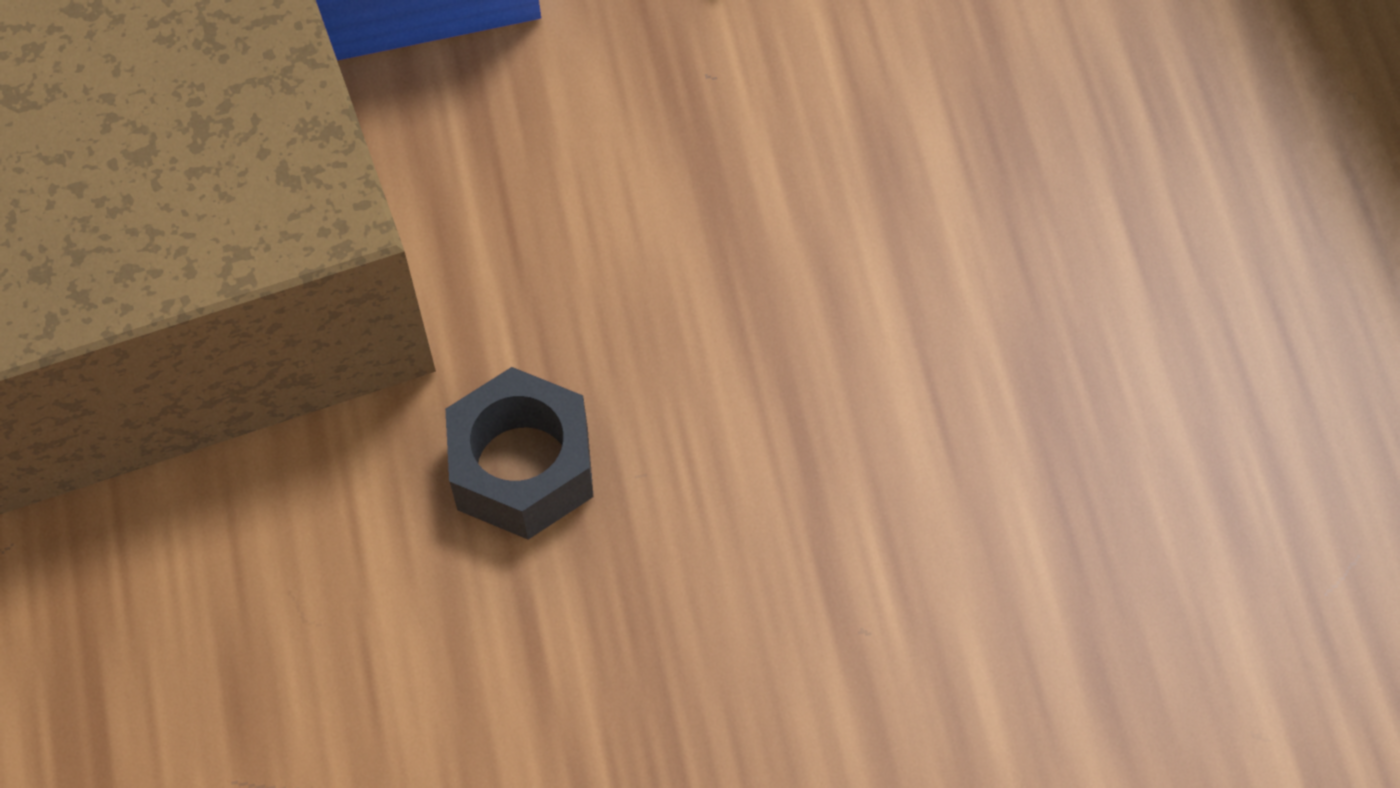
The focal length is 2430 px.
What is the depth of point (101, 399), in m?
0.325
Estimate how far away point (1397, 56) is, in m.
0.372
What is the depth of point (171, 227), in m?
0.321
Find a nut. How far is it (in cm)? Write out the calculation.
Position in the image: (503, 414)
Edge pixels: (511, 367), (525, 538)
Span in pixels = sqrt((525 - 511)^2 + (538 - 367)^2) = 172 px
Real span ≈ 2.4 cm
Depth = focal length * real span / span in pixels = 2430 * 2.4 / 172 = 33.9 cm
